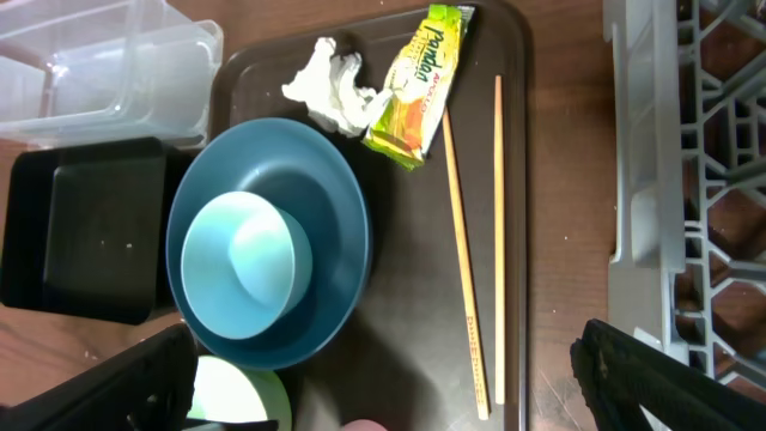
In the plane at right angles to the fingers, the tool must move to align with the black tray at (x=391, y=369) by 0.009m to the right and 0.167m down.
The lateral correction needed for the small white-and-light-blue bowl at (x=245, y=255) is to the left.
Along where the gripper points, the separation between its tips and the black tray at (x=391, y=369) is 0.156m.
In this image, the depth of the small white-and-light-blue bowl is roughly 0.368m.
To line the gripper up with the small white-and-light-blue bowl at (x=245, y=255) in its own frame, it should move 0.128m to the left and 0.118m down.
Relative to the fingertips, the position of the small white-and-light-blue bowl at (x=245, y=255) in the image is higher.
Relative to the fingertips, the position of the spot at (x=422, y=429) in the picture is lower.
